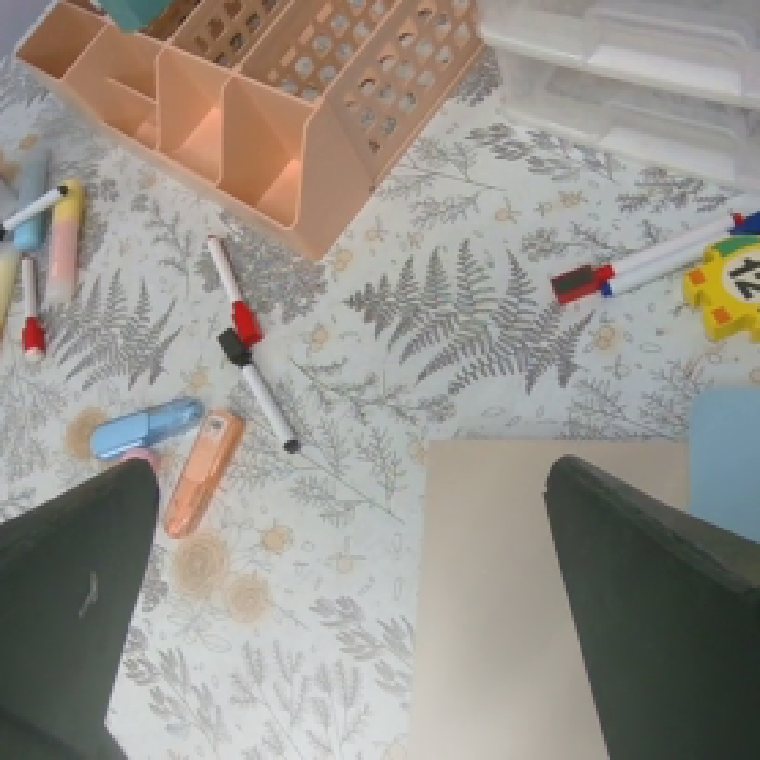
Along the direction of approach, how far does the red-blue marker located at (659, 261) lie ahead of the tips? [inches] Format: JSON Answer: {"estimate_in": 8.4}
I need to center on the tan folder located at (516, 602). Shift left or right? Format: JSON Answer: {"estimate": "right"}
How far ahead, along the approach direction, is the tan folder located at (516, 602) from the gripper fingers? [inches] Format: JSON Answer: {"estimate_in": 2.1}
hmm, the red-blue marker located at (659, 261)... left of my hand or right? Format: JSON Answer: {"estimate": "right"}
